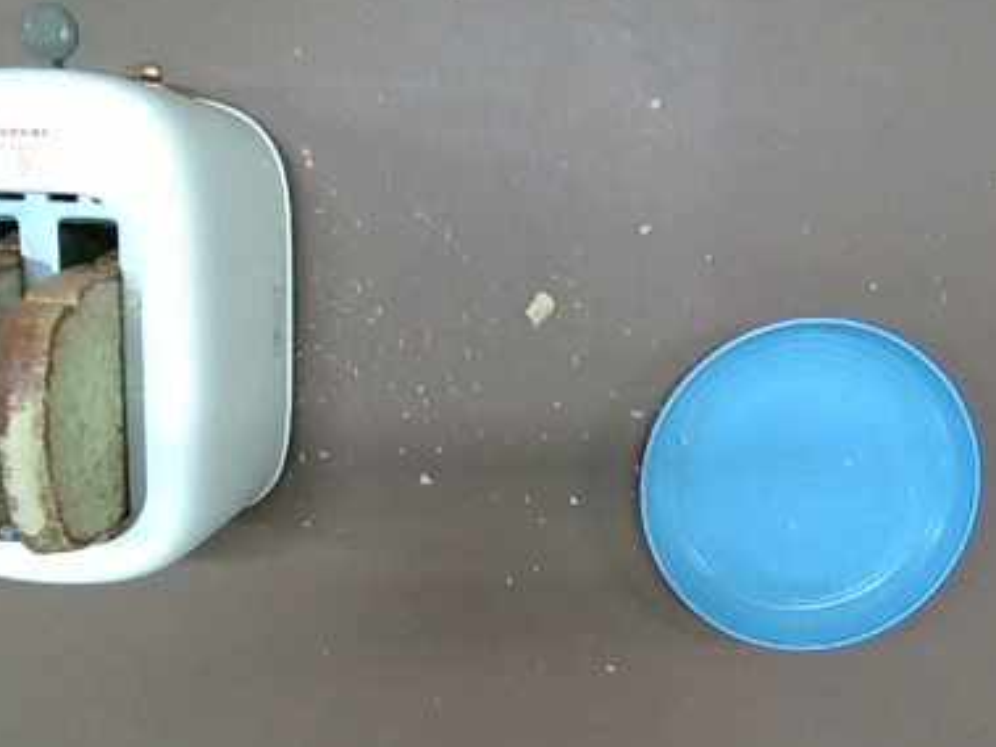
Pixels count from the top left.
What's the blue plate at 810,493's width? I need it in mm.

Something like 198 millimetres.

